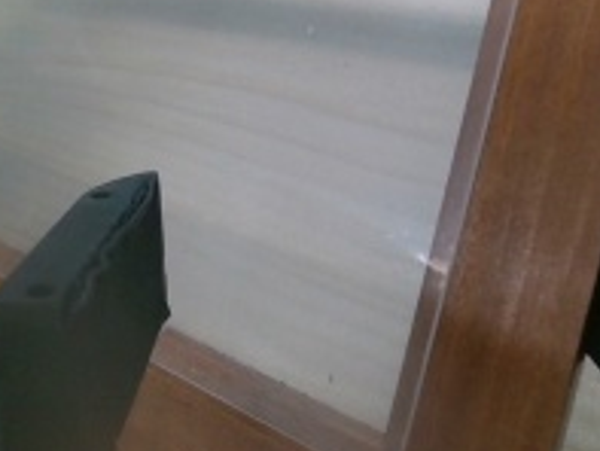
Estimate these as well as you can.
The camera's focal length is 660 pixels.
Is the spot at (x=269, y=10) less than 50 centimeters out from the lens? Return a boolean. True
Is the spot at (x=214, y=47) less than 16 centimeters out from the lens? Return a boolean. False
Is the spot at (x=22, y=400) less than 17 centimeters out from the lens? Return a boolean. True
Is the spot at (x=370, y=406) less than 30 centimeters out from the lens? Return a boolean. True
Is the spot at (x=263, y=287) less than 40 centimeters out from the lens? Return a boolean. True
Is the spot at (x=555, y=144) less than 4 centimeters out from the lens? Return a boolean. False
